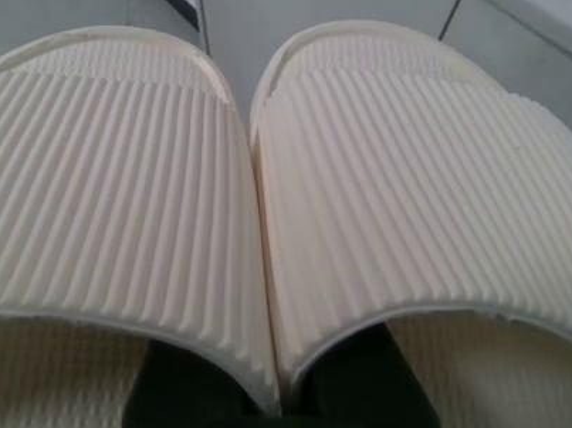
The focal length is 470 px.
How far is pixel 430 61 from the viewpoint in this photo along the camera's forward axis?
16.9cm

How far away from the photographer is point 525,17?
291 mm

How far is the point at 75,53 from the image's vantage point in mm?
151

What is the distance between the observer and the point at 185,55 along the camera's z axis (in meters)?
0.163

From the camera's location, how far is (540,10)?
11.56 inches

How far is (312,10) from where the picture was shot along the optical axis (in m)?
0.378

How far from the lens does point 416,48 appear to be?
6.92 inches

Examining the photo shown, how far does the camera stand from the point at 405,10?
0.312m
